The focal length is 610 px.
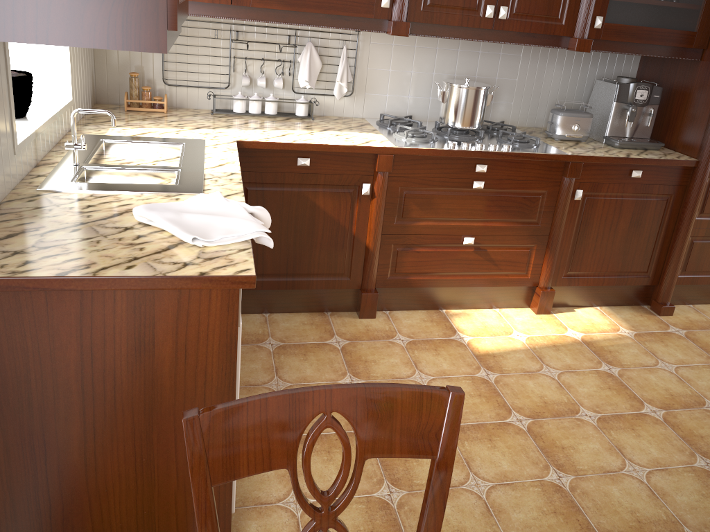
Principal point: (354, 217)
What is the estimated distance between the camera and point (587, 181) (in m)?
2.87

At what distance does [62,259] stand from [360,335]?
1.59 metres

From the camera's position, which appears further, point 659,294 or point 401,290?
point 659,294

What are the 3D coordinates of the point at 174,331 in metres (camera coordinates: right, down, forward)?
(-0.39, 0.25, 1.31)

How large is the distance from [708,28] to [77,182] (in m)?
2.78

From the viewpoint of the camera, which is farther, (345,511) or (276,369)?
(276,369)

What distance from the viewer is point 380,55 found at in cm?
304

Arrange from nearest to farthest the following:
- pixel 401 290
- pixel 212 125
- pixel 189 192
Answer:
1. pixel 189 192
2. pixel 212 125
3. pixel 401 290

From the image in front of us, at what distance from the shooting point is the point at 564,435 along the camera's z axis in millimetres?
2171

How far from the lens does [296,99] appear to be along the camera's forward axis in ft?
9.63

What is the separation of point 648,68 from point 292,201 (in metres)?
2.09

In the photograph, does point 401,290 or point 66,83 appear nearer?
point 66,83

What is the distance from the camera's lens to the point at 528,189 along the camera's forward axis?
282 cm

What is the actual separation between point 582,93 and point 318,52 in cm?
147

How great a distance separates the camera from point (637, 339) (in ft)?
9.45

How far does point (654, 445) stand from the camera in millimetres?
2168

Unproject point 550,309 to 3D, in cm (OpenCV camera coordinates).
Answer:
(96, 46, 303)

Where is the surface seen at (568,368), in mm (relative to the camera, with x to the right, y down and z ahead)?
(902, 641, 2585)

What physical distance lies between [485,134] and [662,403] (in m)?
1.41

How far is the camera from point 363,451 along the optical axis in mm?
759

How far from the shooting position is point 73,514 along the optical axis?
142 centimetres

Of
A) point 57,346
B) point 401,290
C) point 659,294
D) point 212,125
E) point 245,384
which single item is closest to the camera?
point 57,346

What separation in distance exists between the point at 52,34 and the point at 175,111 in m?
1.76
